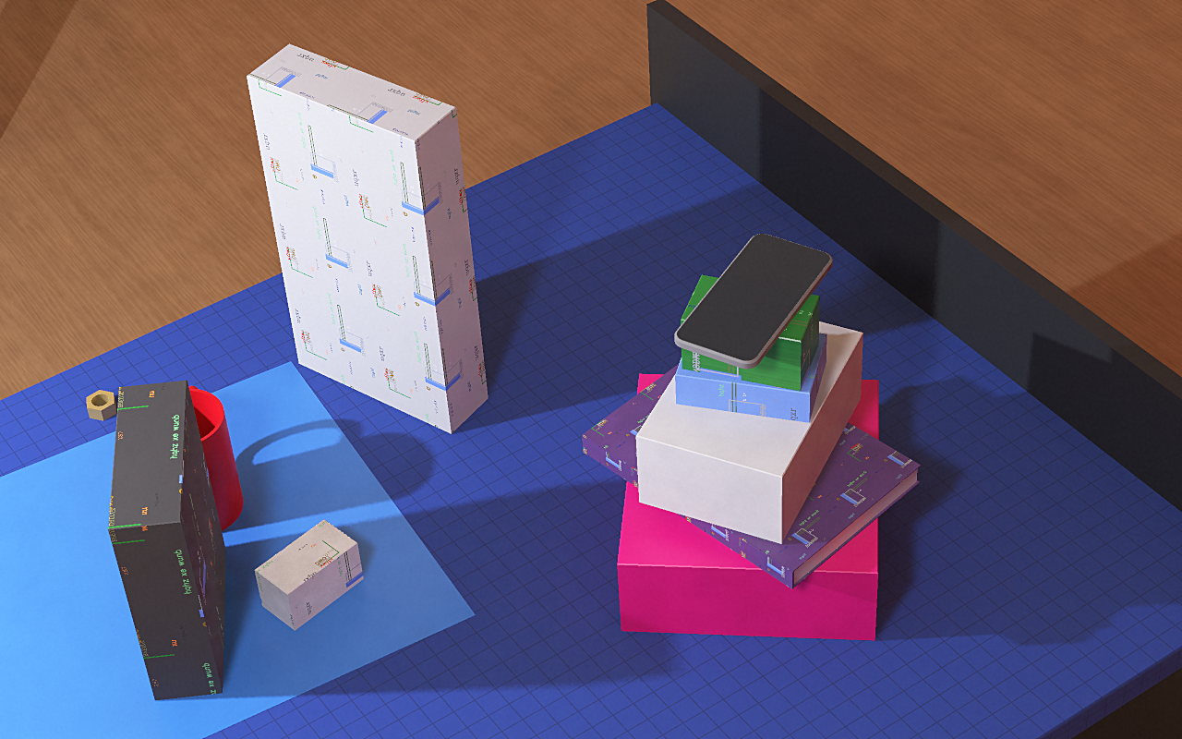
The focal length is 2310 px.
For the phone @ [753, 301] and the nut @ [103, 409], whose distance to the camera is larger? The nut
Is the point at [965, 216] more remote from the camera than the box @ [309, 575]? Yep
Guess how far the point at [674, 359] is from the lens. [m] 2.19 meters
